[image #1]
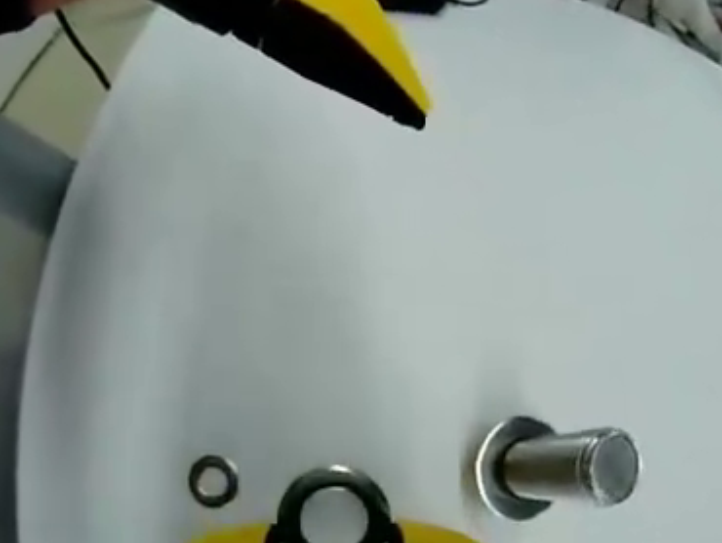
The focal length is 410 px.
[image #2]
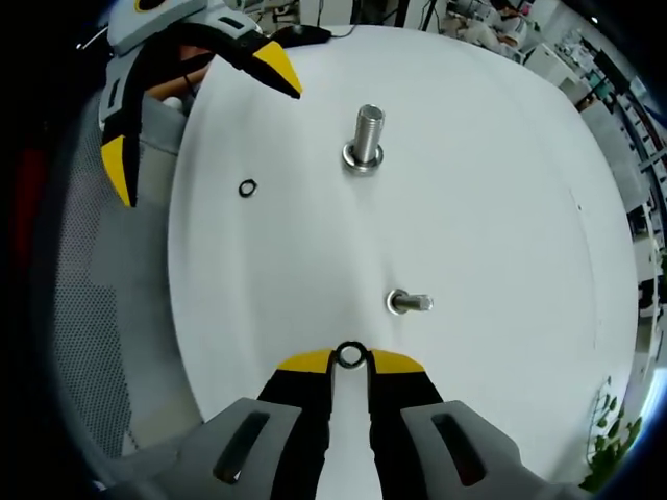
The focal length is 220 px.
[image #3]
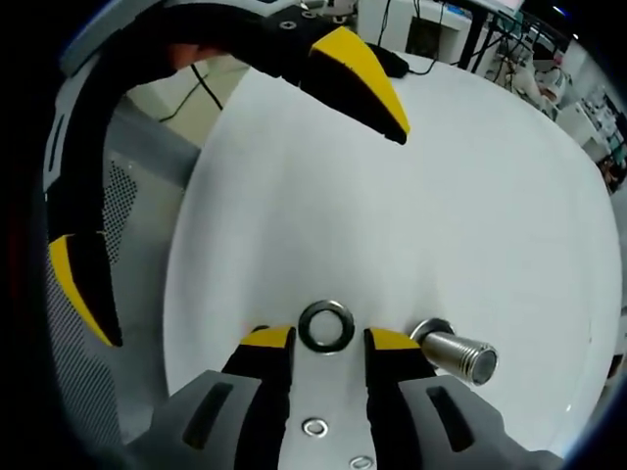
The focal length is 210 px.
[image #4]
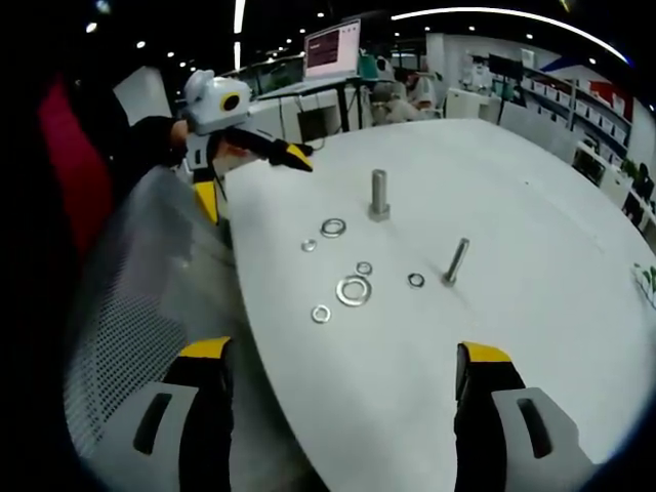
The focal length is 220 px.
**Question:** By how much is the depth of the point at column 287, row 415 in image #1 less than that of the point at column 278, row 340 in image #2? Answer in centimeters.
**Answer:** 2.4

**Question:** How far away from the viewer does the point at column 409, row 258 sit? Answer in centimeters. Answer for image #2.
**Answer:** 17.7

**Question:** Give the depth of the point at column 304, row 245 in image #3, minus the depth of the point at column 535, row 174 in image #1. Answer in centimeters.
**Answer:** -5.3

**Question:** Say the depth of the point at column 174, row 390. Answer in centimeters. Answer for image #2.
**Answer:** 14.5

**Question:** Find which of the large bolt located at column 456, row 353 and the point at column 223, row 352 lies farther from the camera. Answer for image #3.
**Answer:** point at column 223, row 352

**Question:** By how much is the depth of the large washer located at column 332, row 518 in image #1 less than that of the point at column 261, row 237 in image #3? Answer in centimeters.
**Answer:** 2.1

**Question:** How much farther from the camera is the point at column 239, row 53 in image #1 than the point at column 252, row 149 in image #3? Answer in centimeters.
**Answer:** 6.0

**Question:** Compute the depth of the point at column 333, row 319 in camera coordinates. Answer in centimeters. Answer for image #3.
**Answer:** 12.5

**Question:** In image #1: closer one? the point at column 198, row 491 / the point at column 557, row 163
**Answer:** point at column 198, row 491

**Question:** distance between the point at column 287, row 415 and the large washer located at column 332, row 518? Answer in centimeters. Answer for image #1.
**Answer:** 4.0

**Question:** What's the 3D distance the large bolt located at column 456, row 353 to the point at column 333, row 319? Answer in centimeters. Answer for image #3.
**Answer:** 7.7

